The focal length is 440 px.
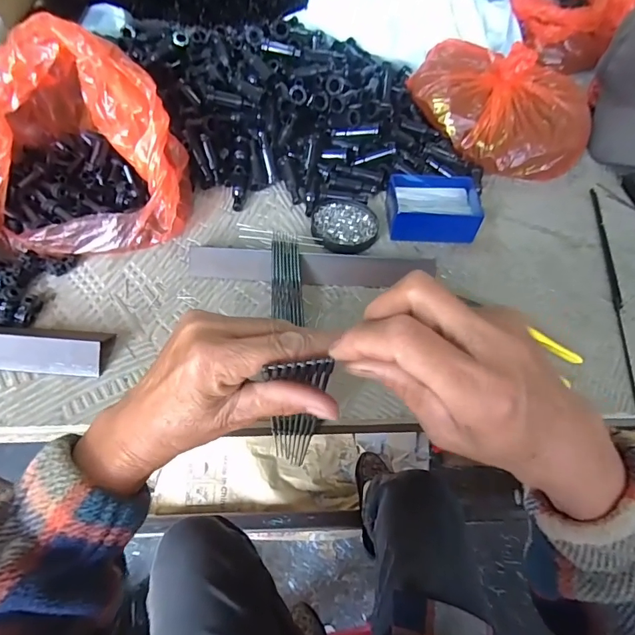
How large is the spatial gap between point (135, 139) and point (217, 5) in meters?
0.52

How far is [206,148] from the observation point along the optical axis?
59.5 cm

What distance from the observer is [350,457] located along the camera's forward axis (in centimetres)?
117.1

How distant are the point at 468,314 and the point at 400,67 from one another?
28.63 inches

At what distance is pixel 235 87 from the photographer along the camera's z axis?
0.59m

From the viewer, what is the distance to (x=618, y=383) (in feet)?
1.53

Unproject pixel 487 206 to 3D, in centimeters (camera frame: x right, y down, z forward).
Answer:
(24.4, -15.9, 63.5)

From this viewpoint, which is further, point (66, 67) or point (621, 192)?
point (621, 192)

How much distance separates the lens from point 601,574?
226 millimetres

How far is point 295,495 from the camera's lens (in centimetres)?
105.4

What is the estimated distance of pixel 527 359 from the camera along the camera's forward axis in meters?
0.18

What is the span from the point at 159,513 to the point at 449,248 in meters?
0.88

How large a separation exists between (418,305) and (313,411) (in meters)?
0.07

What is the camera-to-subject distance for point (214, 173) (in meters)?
0.60

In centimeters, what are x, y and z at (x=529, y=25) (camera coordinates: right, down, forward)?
(41.4, -57.0, 86.4)

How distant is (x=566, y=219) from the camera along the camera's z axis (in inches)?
24.96

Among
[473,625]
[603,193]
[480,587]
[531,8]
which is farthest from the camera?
[531,8]

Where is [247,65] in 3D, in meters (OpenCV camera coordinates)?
(-0.097, -0.351, 0.618)

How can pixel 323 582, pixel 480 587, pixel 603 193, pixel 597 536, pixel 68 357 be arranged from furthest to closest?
pixel 323 582 → pixel 603 193 → pixel 480 587 → pixel 68 357 → pixel 597 536

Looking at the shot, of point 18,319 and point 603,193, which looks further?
point 603,193

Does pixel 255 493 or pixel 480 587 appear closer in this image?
pixel 480 587

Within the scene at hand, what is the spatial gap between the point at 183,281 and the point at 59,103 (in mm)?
280

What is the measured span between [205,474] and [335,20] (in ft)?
3.21
